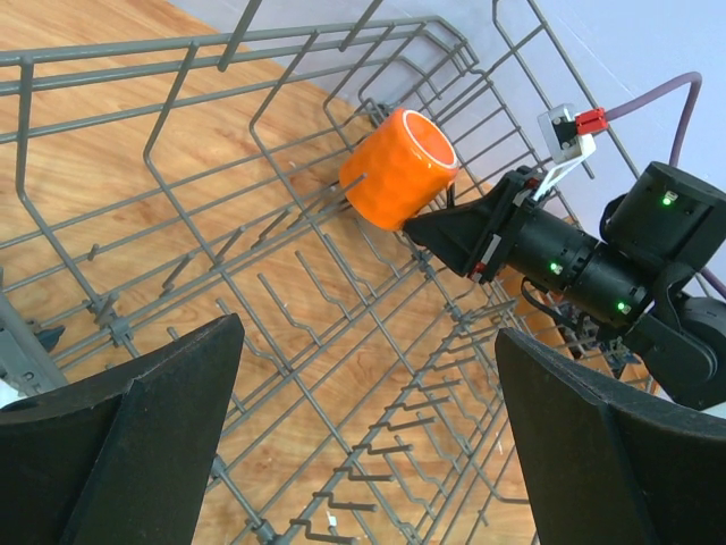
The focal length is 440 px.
Quick one: depth of the spot at (520, 159)?
approx. 68.2 cm
How much farther from the viewer is the spot at (407, 300) than the spot at (554, 156)?
approx. 15.7 cm
How much distance separates the camera from the spot at (667, 252)?
approx. 31.8 cm
quick check: the spot at (186, 396) or the spot at (168, 162) closer to cam?
the spot at (186, 396)
Taking 100 cm as the threshold, is the spot at (528, 154) beyond it from the camera?
no
distance from the spot at (554, 156) to the spot at (667, 252)?
approx. 10.8 cm
